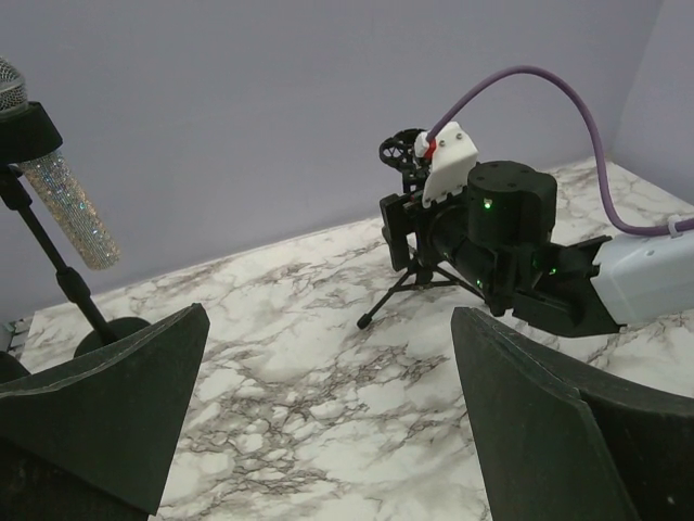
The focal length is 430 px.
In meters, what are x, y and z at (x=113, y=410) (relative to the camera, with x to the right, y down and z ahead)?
(-0.050, 0.031, 0.089)

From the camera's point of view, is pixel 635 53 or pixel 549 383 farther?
pixel 635 53

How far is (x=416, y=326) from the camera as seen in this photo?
1.914 feet

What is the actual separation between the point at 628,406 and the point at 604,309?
311 mm

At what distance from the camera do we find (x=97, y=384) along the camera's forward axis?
0.274ft

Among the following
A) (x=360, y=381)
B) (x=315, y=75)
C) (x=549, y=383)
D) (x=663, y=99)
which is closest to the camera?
(x=549, y=383)

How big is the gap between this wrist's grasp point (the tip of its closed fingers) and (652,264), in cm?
26.5

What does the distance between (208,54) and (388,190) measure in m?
0.37

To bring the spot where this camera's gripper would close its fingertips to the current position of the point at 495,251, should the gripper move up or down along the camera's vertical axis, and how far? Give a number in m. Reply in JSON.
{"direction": "up", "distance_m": 0.031}

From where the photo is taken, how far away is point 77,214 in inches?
17.84

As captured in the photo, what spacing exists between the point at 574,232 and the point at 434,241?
37.3cm

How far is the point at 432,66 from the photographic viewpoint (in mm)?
660

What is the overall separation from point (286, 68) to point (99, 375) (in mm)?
587

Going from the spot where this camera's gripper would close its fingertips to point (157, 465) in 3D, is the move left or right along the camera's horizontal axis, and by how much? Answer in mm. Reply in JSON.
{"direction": "left", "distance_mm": 44}

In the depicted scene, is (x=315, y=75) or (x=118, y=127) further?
(x=315, y=75)

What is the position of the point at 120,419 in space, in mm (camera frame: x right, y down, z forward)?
(-50, 34, 92)

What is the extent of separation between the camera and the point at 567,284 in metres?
0.34

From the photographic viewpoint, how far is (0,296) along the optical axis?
2.102 feet

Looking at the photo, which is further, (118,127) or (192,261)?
(192,261)

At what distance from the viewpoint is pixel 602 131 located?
2.857ft

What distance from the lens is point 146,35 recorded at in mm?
512

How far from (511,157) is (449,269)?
316 millimetres

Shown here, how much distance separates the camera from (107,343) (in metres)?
0.57

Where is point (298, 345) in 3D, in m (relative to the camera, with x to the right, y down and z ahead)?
(-0.069, 0.108, 0.572)

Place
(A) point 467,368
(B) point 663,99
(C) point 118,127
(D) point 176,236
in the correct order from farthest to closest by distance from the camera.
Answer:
(B) point 663,99
(D) point 176,236
(C) point 118,127
(A) point 467,368

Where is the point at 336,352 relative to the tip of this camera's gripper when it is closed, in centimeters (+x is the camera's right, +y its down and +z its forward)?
(-1.1, 9.5, 41.1)

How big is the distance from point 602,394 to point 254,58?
1.983 ft
